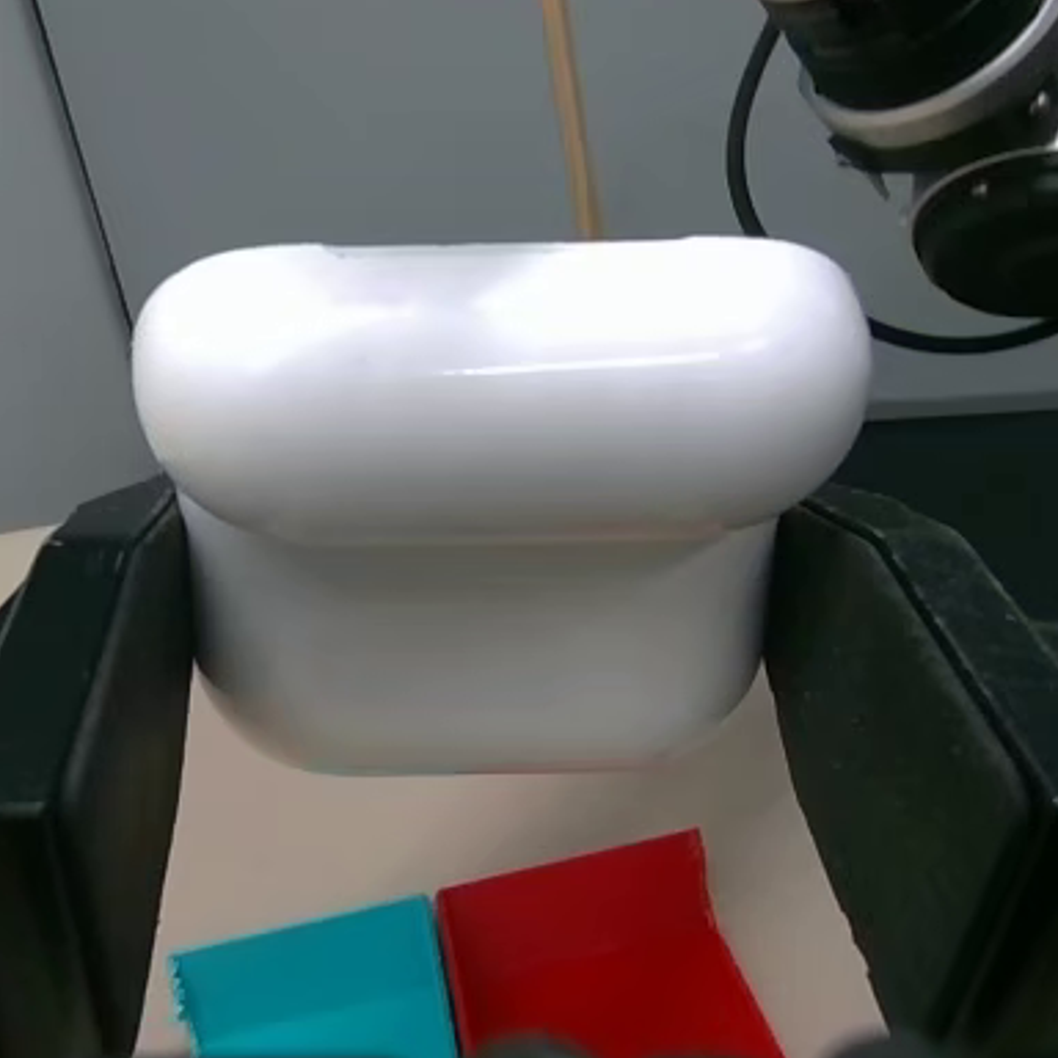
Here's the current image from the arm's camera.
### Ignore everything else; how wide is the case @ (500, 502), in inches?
1.8 inches.

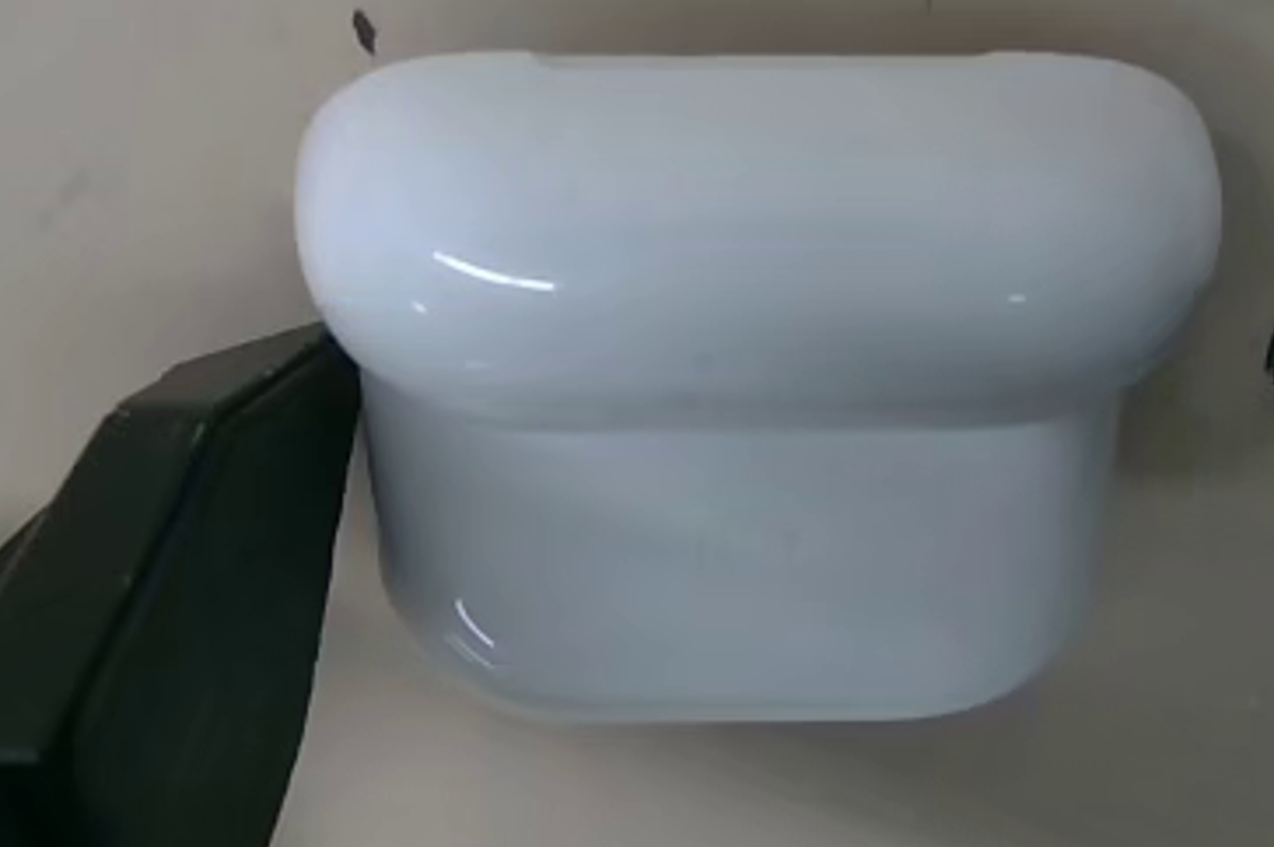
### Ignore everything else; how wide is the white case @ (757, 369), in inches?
1.8 inches.

